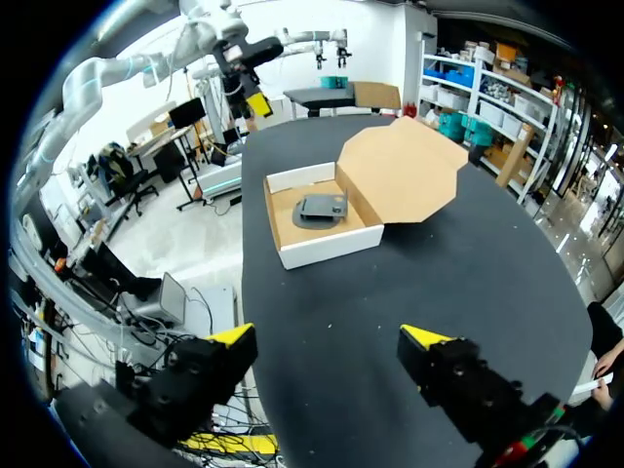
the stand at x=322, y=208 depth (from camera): 32.7 centimeters.
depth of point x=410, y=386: 17.6 centimeters.
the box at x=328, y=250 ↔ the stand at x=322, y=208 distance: 8.7 centimeters.
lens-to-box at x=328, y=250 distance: 27.3 centimeters.
